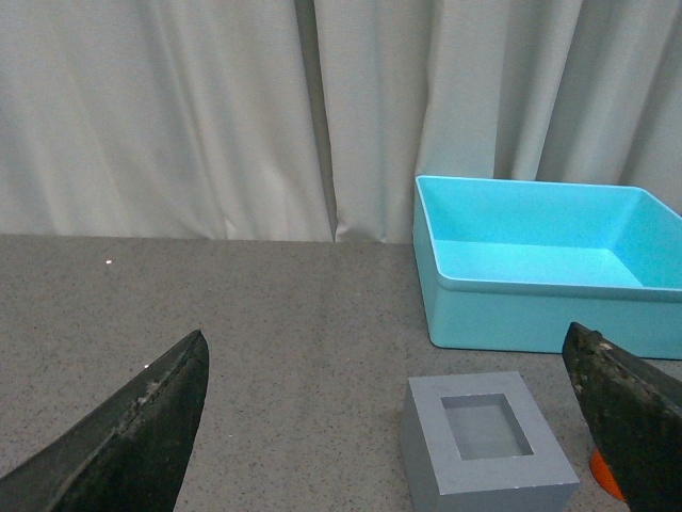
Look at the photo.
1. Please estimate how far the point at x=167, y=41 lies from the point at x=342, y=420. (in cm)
about 47.4 centimeters
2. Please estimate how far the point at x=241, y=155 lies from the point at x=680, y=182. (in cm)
about 61.6 centimeters
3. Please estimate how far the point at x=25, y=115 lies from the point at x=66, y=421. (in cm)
about 40.6 centimeters
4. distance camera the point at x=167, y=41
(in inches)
about 19.9 inches
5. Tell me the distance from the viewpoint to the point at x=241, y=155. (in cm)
about 58.2 centimeters
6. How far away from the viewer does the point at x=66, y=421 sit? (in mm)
about 378 millimeters
